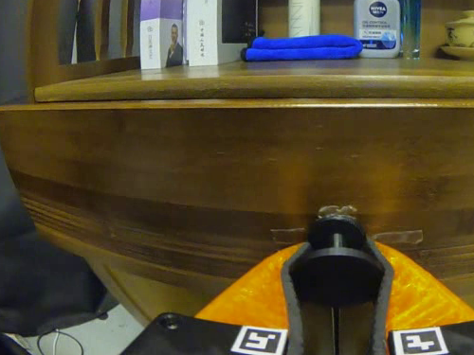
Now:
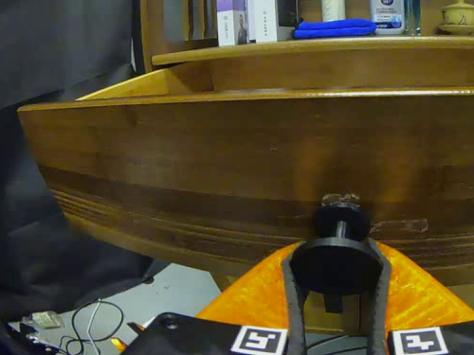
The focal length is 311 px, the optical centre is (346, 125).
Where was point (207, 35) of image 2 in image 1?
[129, 53]
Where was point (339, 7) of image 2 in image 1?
[312, 17]
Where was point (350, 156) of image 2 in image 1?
moved
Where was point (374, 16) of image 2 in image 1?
[360, 32]
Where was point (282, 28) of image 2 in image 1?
[229, 46]
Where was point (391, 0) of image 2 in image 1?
[383, 10]
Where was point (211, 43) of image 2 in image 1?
[133, 63]
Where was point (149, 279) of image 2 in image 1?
[103, 315]
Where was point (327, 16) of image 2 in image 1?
[295, 30]
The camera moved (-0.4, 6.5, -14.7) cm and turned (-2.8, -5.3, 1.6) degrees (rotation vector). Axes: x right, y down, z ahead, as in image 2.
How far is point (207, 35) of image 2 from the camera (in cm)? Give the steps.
In image 1: (129, 53)
Lens distortion: too large to triangulate
Depth by eye: about 47.9 cm
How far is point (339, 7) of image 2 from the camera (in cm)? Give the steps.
In image 1: (312, 17)
Lens distortion: too large to triangulate
Depth by eye: about 54.7 cm
